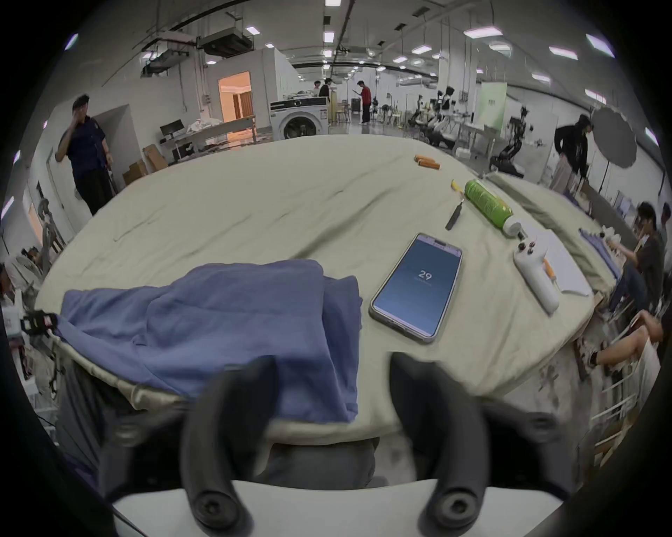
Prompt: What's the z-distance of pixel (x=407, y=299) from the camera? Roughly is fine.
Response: Approximately 19 cm

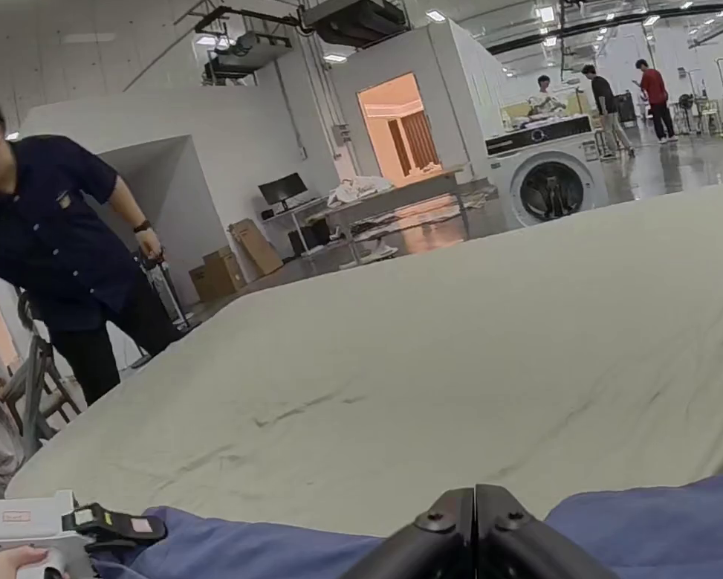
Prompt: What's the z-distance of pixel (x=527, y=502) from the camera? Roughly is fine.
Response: Approximately 29 cm

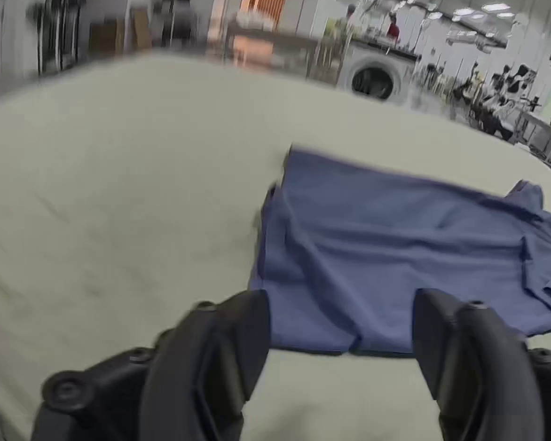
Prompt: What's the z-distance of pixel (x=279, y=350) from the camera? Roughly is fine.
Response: Approximately 20 cm

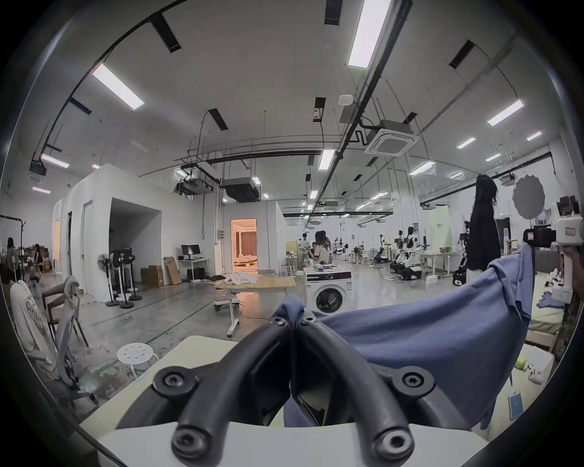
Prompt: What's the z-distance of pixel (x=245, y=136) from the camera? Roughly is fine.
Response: Approximately 572 cm

